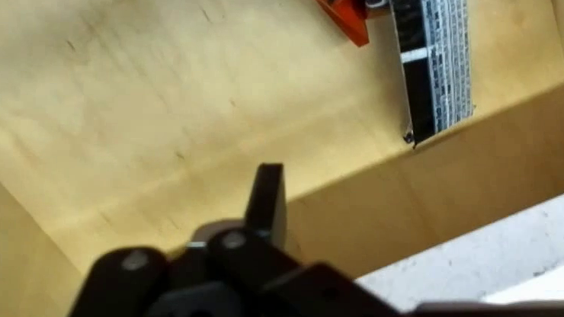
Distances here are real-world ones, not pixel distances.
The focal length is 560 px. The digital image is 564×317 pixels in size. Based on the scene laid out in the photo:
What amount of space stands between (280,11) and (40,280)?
0.702 feet

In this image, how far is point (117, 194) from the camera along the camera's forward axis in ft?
1.18

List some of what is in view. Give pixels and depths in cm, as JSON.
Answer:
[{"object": "pulled-out wooden drawer", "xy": [142, 43], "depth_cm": 30.9}]

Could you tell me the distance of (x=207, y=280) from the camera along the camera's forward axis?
11.0 centimetres

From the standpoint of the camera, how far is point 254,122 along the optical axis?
337 mm

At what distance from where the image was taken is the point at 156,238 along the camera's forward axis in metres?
0.38

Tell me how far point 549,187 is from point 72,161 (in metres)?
0.31

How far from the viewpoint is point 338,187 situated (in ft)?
1.19

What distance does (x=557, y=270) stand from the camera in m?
0.20

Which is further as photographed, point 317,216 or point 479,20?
point 317,216

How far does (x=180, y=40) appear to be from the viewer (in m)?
0.31

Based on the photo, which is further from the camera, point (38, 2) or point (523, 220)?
point (38, 2)

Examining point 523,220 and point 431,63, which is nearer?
point 523,220

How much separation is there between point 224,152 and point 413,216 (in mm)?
135

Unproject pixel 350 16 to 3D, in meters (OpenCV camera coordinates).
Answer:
(0.034, -0.071, 0.271)

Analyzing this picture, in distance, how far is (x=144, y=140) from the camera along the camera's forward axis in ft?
1.12

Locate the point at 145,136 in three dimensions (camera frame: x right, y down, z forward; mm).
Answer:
(-80, -13, 339)

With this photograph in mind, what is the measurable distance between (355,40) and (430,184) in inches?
4.92
